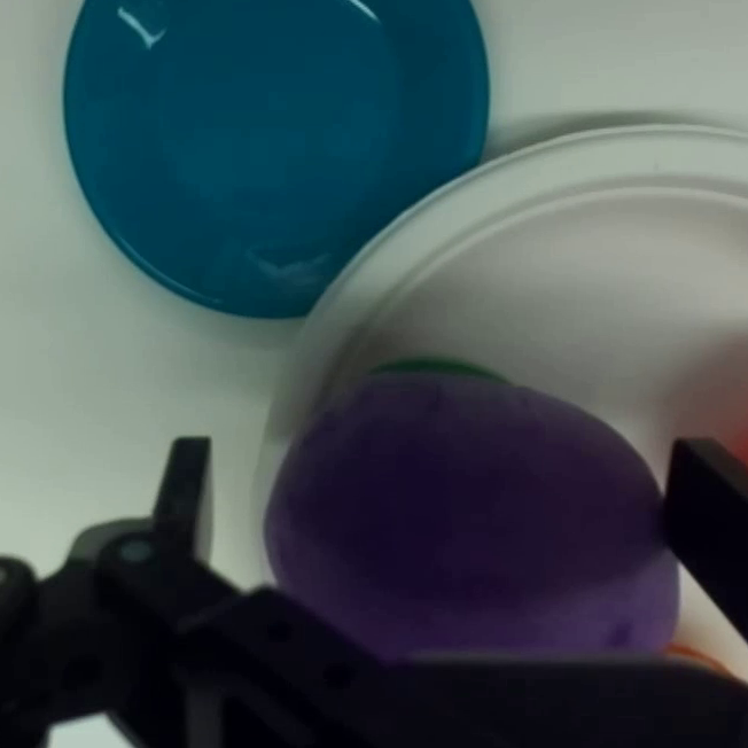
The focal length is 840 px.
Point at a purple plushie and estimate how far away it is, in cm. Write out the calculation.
Location: (465, 522)
Opposite edges: (266, 519), (658, 507)
Span in the image = sqrt((658 - 266)**2 + (519 - 507)**2) = 392 px
Physical span ~ 7.7 cm
Depth = focal length * physical span / span in the image = 840 * 7.7 / 392 = 16.5 cm
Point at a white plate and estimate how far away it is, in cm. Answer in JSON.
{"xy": [663, 267], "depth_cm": 20.2}
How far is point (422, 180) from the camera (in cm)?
19.9
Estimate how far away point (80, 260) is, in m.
0.216
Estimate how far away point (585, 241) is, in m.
0.202
